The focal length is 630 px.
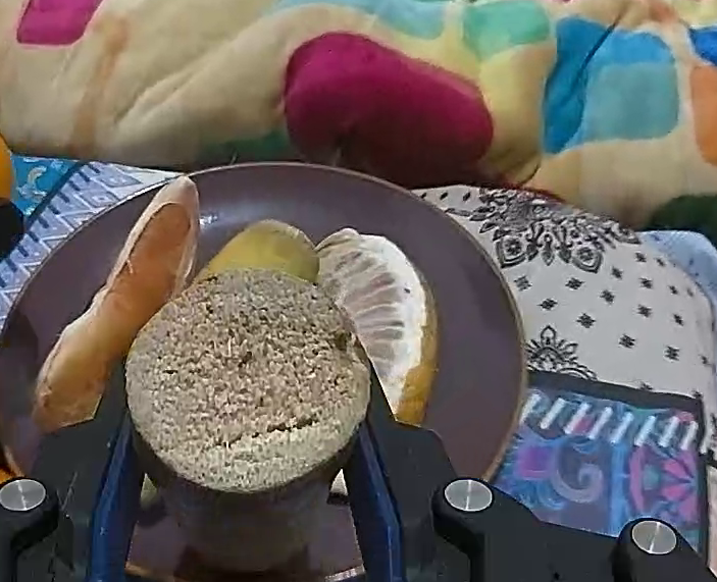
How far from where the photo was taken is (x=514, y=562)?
0.236 ft

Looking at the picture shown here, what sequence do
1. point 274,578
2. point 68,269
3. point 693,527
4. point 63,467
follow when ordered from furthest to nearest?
point 68,269
point 693,527
point 274,578
point 63,467

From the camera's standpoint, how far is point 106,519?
77mm

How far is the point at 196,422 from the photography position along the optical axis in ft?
0.323

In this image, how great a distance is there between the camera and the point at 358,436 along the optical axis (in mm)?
101

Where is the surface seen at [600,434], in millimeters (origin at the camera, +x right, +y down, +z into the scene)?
(91, 54, 219)

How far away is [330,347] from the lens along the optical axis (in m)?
0.111

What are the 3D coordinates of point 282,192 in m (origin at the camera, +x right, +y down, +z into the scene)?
(-0.035, -0.045, 0.284)

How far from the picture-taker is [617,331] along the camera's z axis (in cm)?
24.4

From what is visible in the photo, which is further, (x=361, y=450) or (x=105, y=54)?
(x=105, y=54)

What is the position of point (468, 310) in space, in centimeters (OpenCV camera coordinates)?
(4.2, 0.8, 23.9)

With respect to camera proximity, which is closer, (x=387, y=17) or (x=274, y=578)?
(x=274, y=578)

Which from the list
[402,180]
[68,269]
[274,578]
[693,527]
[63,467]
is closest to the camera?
[63,467]

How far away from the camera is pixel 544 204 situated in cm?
30.3

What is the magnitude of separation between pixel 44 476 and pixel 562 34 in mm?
502

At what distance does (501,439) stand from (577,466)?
0.040 meters

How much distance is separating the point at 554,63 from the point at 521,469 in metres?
0.362

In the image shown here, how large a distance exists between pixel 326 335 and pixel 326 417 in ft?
0.054

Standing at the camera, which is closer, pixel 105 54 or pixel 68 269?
pixel 68 269

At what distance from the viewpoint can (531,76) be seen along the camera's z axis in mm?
455

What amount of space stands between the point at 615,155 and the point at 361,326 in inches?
12.44

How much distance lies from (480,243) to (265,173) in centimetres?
10.4

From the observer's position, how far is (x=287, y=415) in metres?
0.101
